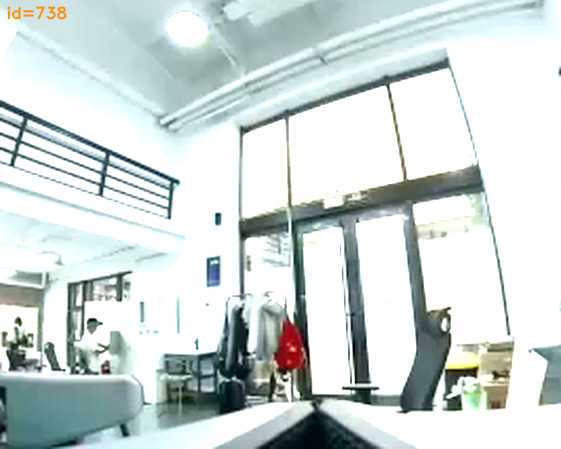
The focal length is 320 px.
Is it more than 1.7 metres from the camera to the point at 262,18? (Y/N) Y
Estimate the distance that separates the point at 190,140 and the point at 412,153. 3.75 metres
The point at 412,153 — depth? 3.72 metres
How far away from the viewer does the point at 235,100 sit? 4.80 metres
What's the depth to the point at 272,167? 4.83 metres
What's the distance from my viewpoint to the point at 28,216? 3.24 metres
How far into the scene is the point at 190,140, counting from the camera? 5.55 metres
